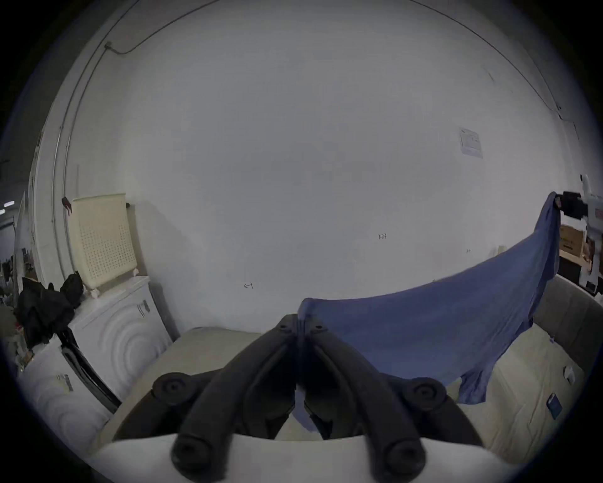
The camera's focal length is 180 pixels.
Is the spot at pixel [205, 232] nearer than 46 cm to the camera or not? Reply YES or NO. NO
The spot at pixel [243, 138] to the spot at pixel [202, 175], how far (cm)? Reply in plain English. About 26.1 cm, straight-line.
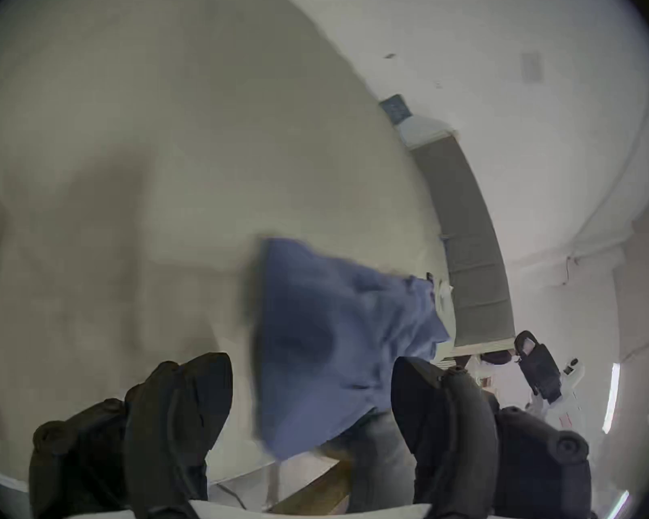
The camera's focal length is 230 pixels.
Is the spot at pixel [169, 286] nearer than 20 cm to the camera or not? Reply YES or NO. YES
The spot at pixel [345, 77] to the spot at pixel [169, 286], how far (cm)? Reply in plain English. About 75.4 cm, straight-line.
